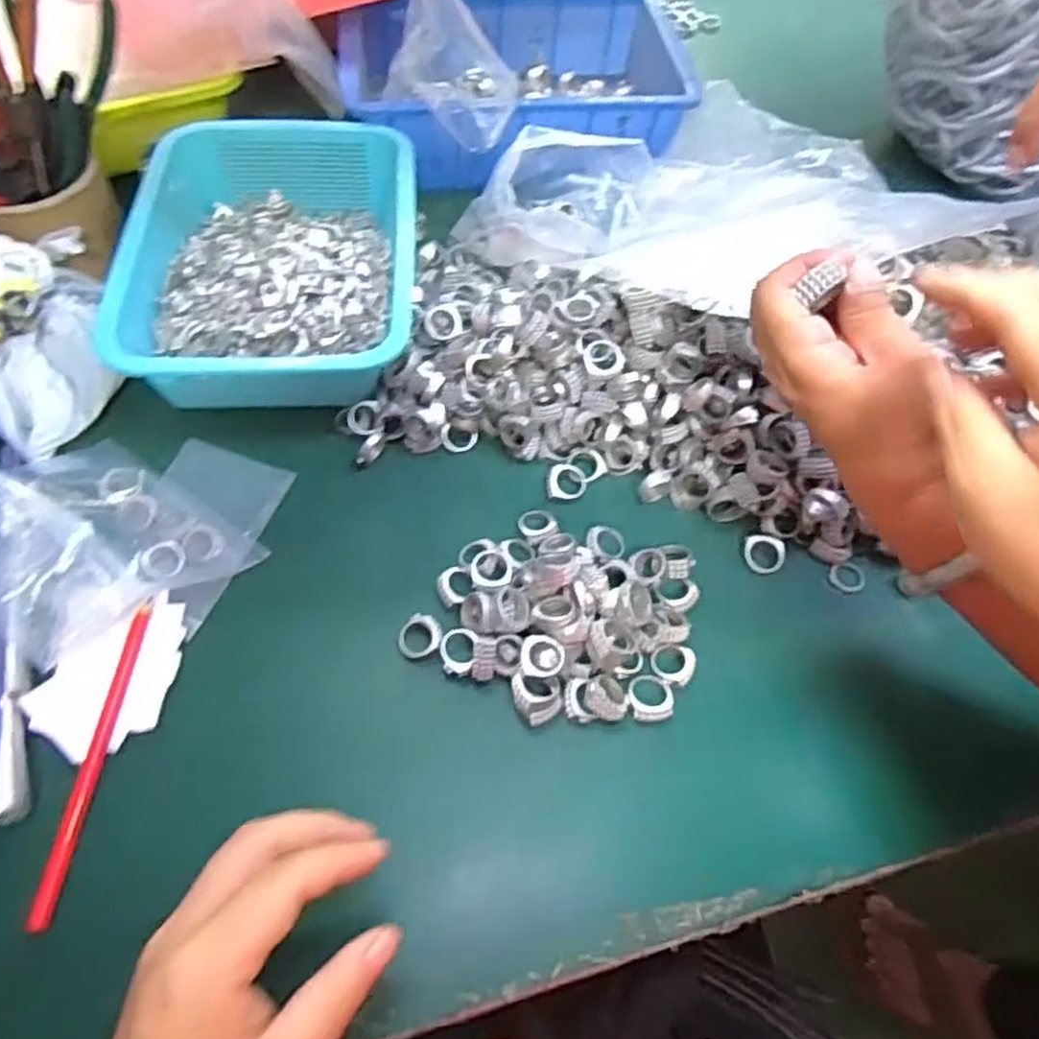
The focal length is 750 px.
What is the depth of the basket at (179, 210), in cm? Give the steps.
Edges: (106, 278), (416, 276)
Physical span ≈ 22.6 cm
Span in pixels = √((416 − 106)² + (278 − 276)²) = 310 px
Depth = focal length × physical span / span in pixels = 750 × 22.6 / 310 = 54.7 cm
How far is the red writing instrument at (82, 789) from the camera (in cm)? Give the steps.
Edges: (150, 601), (33, 935)
Physical span ≈ 18.0 cm
Span in pixels = √((150 − 33)² + (935 − 601)²) = 354 px
Depth = focal length × physical span / span in pixels = 750 × 18.0 / 354 = 38.1 cm
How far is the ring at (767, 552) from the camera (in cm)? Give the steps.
Edges: (742, 553), (787, 553)
Physical span ≈ 2.7 cm
Span in pixels = 787 − 742 = 45 px
Depth = focal length × physical span / span in pixels = 750 × 2.7 / 45 = 45.0 cm
